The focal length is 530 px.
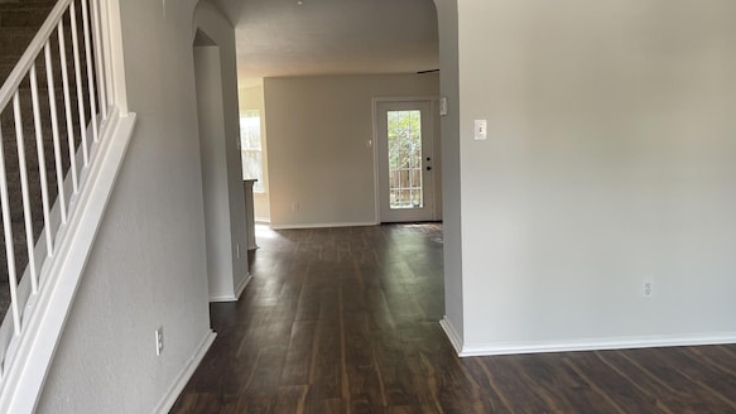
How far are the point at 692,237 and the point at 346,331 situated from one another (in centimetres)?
216

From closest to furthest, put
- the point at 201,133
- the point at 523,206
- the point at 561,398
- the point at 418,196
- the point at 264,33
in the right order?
the point at 561,398 → the point at 523,206 → the point at 201,133 → the point at 264,33 → the point at 418,196

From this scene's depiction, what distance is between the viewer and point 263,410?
2427 millimetres

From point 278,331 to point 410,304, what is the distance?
1.05 metres

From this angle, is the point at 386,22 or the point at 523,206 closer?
the point at 523,206

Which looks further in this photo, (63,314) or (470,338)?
(470,338)

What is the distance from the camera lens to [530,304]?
3013 millimetres

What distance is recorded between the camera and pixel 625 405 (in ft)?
7.73

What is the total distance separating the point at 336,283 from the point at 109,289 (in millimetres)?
2851

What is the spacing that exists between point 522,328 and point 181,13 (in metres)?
2.64

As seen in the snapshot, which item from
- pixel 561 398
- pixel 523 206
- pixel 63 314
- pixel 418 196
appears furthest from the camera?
pixel 418 196

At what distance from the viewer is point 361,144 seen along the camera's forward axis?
828cm

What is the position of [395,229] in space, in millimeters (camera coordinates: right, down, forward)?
(417, 329, 7849)

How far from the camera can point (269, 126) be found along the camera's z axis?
26.6 ft

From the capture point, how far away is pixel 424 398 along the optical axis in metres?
2.50

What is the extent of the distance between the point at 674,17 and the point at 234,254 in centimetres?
346

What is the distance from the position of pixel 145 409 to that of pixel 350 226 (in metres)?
6.06

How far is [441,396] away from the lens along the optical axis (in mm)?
2513

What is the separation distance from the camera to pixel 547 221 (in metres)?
2.98

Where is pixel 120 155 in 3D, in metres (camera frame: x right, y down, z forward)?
(-0.92, -0.19, 1.98)

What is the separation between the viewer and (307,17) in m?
4.55

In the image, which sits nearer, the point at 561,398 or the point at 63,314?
the point at 63,314

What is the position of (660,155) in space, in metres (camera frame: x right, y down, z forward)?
(1.67, -0.29, 2.98)
